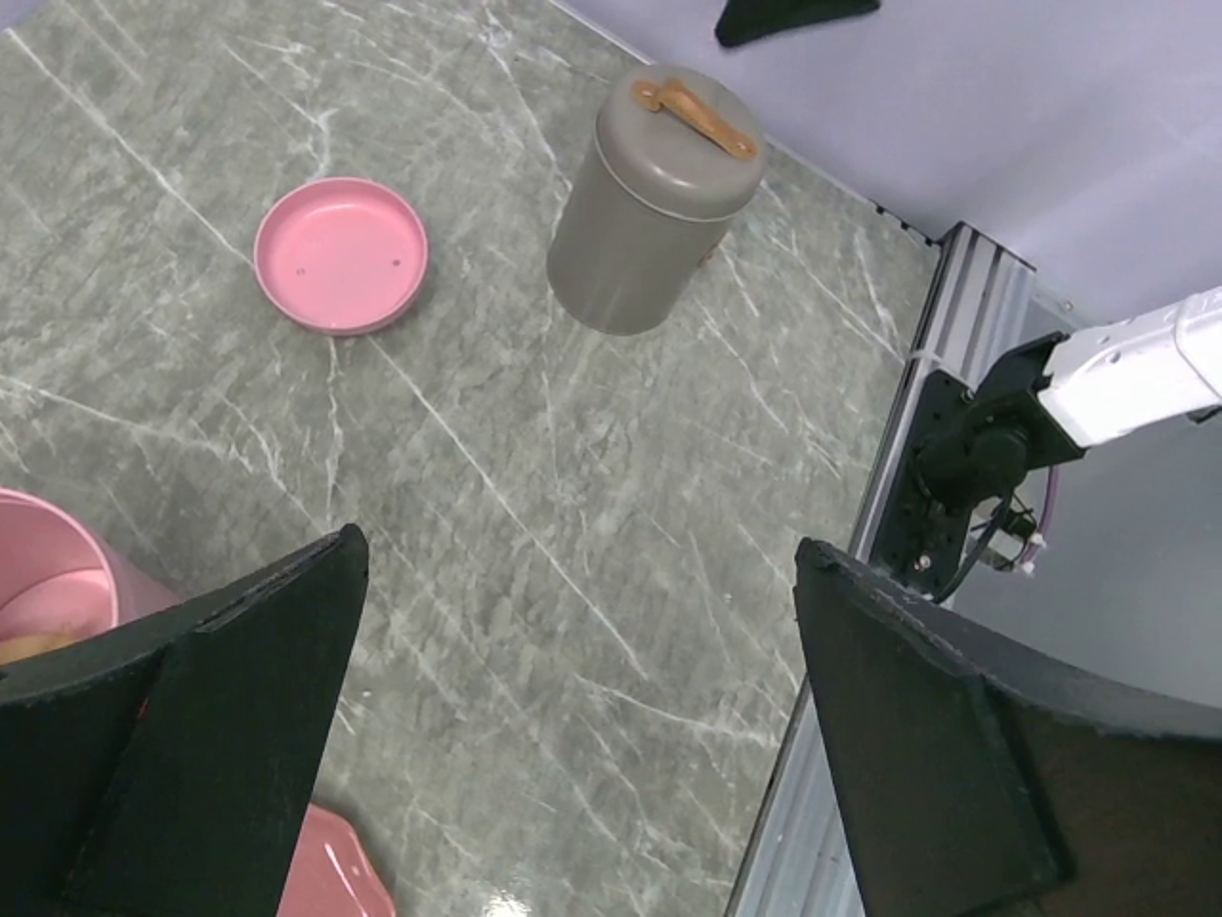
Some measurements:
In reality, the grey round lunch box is 4 inches wide.
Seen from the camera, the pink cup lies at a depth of 15 inches.
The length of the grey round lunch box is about 7 inches.
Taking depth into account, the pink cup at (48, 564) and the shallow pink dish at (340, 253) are 10 inches apart.
